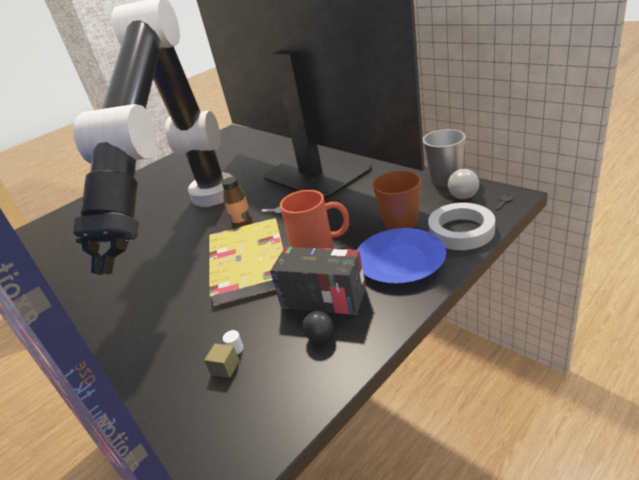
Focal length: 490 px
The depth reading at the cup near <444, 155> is 93 centimetres.
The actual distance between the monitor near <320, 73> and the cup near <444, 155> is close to 29 centimetres.
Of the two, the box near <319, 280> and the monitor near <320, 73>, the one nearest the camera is the box.
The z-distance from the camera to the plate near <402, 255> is 81 centimetres.
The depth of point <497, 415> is 136 centimetres.
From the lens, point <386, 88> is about 85 centimetres away.
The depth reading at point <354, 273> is 70 centimetres.
